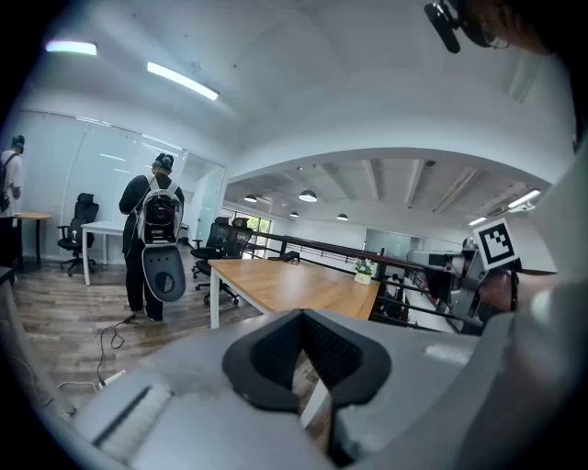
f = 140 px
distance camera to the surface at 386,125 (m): 1.2
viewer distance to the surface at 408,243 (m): 5.6
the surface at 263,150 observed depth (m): 2.4
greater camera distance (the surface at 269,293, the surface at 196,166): surface at 196,166
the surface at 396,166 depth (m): 3.4
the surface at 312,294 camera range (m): 0.7
